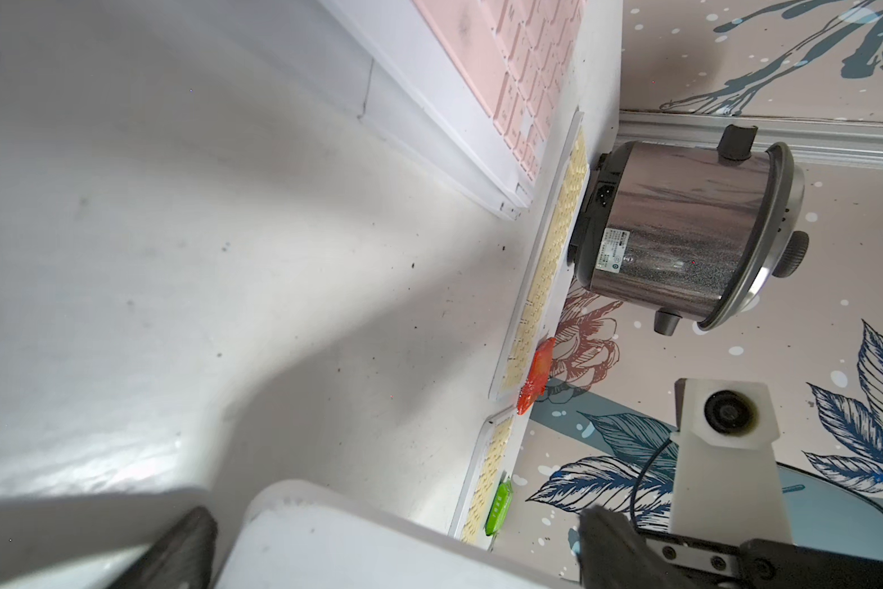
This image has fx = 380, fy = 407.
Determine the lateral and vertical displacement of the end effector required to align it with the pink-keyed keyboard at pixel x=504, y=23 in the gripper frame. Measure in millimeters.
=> 38 right, then 111 up
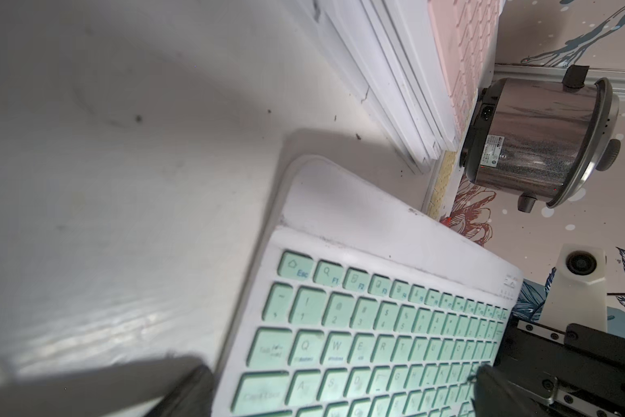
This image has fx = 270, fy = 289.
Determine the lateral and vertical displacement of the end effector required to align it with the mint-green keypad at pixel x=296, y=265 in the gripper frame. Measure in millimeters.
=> 17 left, then 28 up
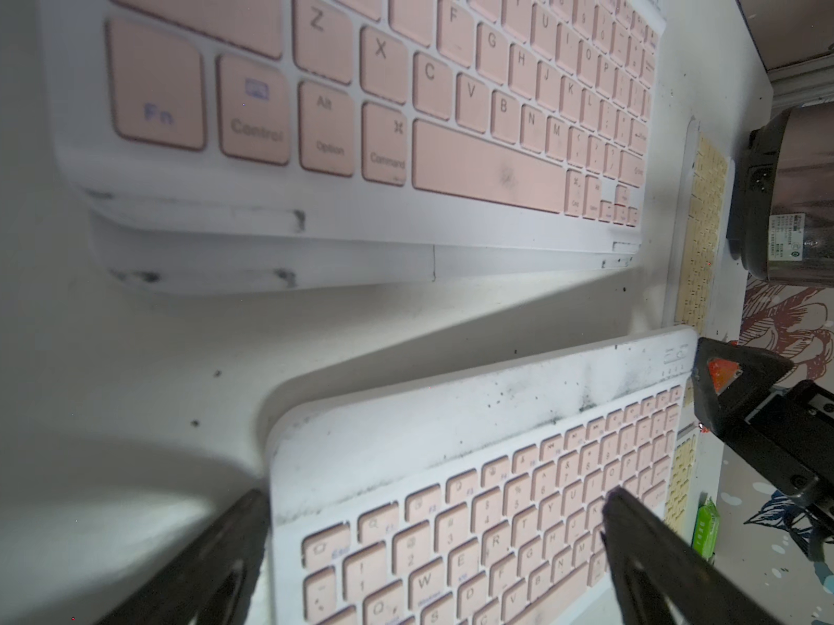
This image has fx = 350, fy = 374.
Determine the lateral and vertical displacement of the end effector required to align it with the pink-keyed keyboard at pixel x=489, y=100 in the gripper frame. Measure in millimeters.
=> 18 right, then 92 up
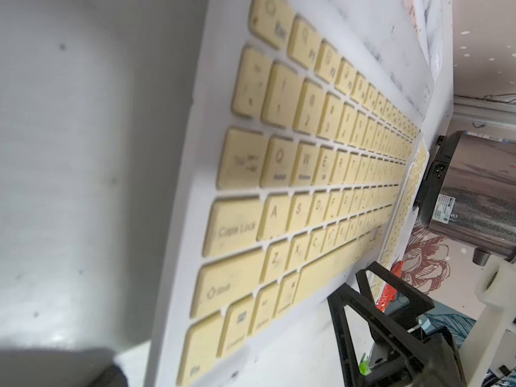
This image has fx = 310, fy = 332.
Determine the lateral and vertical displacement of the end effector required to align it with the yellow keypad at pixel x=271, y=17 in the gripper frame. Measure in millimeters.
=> 0 left, then 92 up
